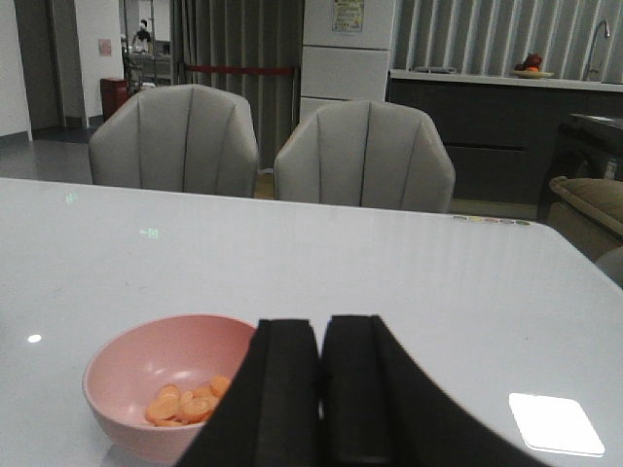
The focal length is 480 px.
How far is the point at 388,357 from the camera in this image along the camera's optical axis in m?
0.10

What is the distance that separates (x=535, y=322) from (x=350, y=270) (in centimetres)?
23.2

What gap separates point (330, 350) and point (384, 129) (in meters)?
1.29

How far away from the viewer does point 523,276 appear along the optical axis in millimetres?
668

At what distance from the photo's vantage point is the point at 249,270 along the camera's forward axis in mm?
638

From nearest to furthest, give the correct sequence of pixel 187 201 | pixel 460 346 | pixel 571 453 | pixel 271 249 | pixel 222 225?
pixel 571 453
pixel 460 346
pixel 271 249
pixel 222 225
pixel 187 201

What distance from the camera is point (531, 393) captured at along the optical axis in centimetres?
43.2

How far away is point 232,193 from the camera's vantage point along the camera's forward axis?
4.469 ft

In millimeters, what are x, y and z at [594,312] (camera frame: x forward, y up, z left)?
(582, -109, -343)

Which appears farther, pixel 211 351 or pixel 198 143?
pixel 198 143

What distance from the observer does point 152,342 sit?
0.39 metres

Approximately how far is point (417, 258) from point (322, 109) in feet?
2.50

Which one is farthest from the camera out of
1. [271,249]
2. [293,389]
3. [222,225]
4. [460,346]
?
[222,225]

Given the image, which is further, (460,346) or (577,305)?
(577,305)

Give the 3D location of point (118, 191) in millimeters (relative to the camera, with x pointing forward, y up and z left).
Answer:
(938, 61, 371)

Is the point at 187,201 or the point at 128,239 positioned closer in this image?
the point at 128,239

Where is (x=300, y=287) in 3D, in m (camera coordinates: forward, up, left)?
(0.601, -0.082, 0.011)

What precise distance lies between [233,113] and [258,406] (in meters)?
1.37

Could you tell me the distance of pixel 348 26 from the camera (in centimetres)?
307.9

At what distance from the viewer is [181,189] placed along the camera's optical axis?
1.47 metres

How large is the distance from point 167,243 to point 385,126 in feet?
2.69

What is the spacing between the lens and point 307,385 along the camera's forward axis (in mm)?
91

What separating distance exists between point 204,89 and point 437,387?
148.2 cm
